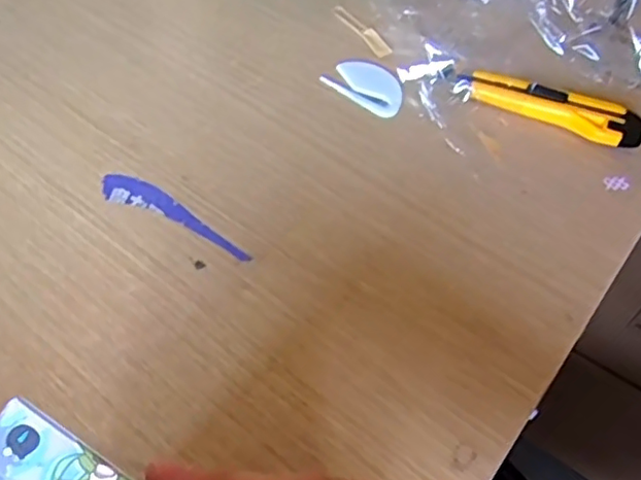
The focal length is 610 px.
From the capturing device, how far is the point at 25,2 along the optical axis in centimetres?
56.1

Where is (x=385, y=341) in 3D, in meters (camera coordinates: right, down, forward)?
(0.040, 0.062, 0.375)

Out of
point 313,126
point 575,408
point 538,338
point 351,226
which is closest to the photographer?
point 538,338

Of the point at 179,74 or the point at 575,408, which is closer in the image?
the point at 179,74

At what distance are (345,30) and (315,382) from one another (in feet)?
1.088

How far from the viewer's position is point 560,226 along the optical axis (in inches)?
16.98

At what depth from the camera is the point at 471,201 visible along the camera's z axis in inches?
17.33

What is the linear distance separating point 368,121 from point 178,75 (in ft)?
0.539

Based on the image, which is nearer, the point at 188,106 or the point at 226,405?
the point at 226,405

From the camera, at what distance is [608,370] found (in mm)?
798

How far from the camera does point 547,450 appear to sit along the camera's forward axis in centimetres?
99.8

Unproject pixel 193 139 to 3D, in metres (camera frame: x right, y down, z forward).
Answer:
(-0.097, -0.077, 0.470)

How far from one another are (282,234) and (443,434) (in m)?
0.165

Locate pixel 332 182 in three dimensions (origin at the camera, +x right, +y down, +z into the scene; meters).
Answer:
(0.009, -0.041, 0.446)

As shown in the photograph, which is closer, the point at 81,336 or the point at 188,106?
the point at 81,336

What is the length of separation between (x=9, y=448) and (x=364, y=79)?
15.90 inches

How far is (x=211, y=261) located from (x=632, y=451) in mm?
748

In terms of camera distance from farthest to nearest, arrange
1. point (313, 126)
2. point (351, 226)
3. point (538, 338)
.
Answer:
1. point (313, 126)
2. point (351, 226)
3. point (538, 338)

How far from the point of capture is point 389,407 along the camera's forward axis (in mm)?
351

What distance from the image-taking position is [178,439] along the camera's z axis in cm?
33.5

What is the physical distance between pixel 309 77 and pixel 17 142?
0.232 metres

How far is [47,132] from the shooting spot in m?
0.464

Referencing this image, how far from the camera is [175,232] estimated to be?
0.415 meters
